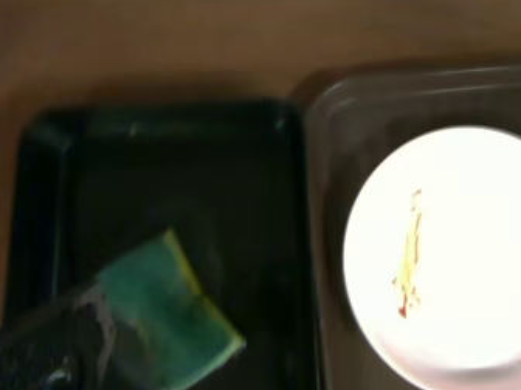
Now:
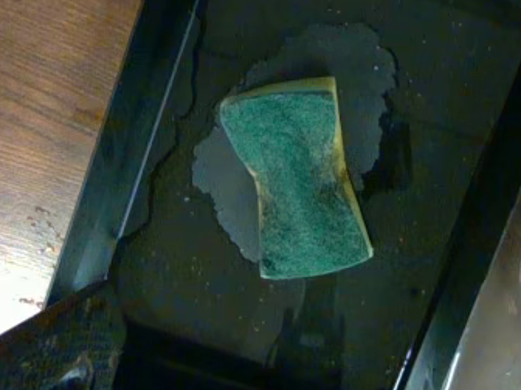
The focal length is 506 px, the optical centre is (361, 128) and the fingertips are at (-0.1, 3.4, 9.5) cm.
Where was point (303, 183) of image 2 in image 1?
[166, 312]
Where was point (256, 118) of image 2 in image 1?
[116, 278]
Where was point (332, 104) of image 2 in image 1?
[169, 246]
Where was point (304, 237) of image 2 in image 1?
[179, 349]
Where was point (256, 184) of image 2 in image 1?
[138, 333]
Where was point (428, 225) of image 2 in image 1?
[279, 302]
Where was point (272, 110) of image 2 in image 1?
[126, 268]
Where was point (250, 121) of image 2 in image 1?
[113, 282]
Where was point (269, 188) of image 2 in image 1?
[144, 328]
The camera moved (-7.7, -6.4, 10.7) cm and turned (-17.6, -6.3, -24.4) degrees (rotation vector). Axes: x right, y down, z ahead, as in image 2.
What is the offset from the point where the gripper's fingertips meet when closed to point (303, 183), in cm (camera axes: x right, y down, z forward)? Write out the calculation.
Same point in image 1: (166, 312)
Lens distortion: small
Without the rotation = (166, 312) rotated by (17.6, 6.3, 24.4) degrees = (210, 73)
Disparity in y = 73 - 183 = -110 px
Pixels from centre = 73 - 128 = -55 px
Depth = (focal length * move down - pixels from centre * move ahead) / disparity = (506 * (-6.4) - (-55) * 10.7) / (-110) = (-3238.4 - (-588.5)) / (-110) = -2649.9 / (-110) = 24.1 cm
Right of the camera = (x - centre x) * depth / focal length = (303 - 361) * 24.1 / 506 = -2.8 cm
Down from the camera = (y - centre y) * depth / focal length = (183 - 128) * 24.1 / 506 = 2.6 cm
From the fingertips = (right, down, depth) - fingertips = (-2.8, 2.6, 24.1) - (-0.1, 3.4, 9.5) = (-2.7, -0.8, 14.6) cm
Would the fingertips close on that exact spot? no
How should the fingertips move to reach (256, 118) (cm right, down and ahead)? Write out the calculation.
Same point in image 1: (116, 278)
Lens distortion: small
Without the rotation = (116, 278) rotated by (17.6, 6.3, 24.4) degrees = (177, 24)
Disparity in y = 24 - 118 = -94 px
Pixels from centre = 24 - 128 = -104 px
Depth = (focal length * move down - pixels from centre * move ahead) / disparity = (506 * (-6.4) - (-104) * 10.7) / (-94) = (-3238.4 - (-1112.8)) / (-94) = -2125.6 / (-94) = 22.6 cm
Right of the camera = (x - centre x) * depth / focal length = (256 - 361) * 22.6 / 506 = -4.7 cm
Down from the camera = (y - centre y) * depth / focal length = (118 - 128) * 22.6 / 506 = -0.4 cm
From the fingertips = (right, down, depth) - fingertips = (-4.7, -0.4, 22.6) - (-0.1, 3.4, 9.5) = (-4.6, -3.8, 13.1) cm
Would the fingertips close on that exact spot? no
